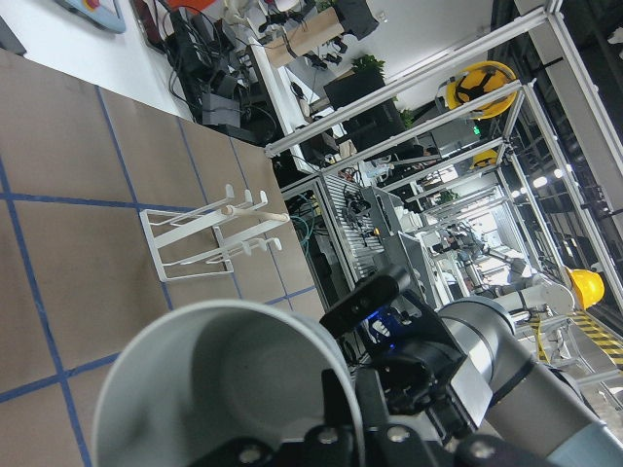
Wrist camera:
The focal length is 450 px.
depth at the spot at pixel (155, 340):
0.15 m
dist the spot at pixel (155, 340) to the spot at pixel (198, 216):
0.83 m
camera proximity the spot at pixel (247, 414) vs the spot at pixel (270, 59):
the spot at pixel (247, 414)
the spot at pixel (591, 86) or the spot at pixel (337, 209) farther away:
the spot at pixel (337, 209)
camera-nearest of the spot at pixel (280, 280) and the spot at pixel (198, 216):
the spot at pixel (198, 216)
